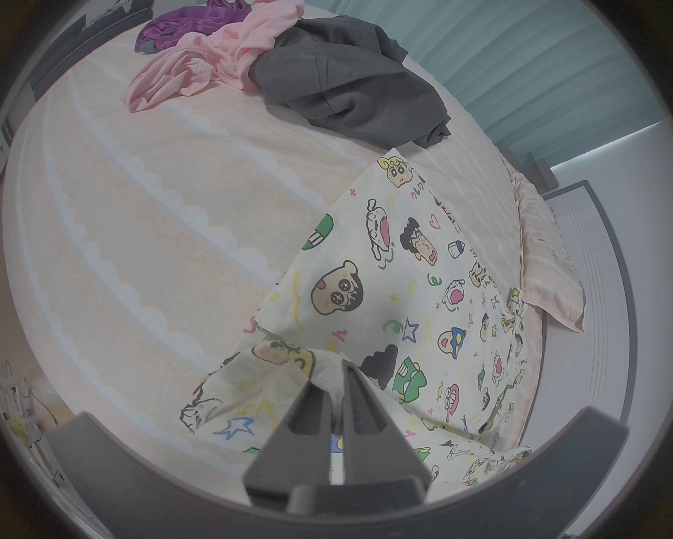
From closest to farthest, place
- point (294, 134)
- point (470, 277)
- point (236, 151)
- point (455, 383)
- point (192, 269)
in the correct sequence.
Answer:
point (192, 269)
point (236, 151)
point (294, 134)
point (455, 383)
point (470, 277)

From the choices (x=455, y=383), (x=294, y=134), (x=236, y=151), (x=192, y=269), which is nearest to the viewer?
(x=192, y=269)

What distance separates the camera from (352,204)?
16.4 centimetres

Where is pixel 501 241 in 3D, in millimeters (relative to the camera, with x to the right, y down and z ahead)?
(390, -65, 332)

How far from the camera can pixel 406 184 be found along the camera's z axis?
20.1 centimetres

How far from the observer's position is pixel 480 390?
0.209 meters

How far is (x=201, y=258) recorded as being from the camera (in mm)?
113

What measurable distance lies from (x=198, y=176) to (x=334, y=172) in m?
0.124

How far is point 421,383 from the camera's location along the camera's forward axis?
0.529 feet

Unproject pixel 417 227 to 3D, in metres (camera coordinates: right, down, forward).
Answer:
(0.097, -0.050, 0.200)

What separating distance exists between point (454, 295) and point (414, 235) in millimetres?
98

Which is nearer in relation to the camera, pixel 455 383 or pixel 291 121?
pixel 291 121

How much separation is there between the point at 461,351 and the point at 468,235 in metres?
0.183

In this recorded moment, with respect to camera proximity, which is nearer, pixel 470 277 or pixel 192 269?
pixel 192 269

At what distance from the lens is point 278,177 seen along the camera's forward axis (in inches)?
5.73

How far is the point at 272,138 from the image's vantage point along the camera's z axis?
5.86 inches

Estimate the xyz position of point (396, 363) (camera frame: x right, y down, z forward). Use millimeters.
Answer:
(55, 85, 150)

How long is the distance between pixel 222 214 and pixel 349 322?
130 mm

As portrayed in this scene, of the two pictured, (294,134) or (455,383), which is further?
(455,383)

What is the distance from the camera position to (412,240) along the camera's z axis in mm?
193

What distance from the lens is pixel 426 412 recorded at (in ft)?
0.518

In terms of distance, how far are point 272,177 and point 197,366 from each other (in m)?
0.160

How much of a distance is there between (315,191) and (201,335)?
0.148 m
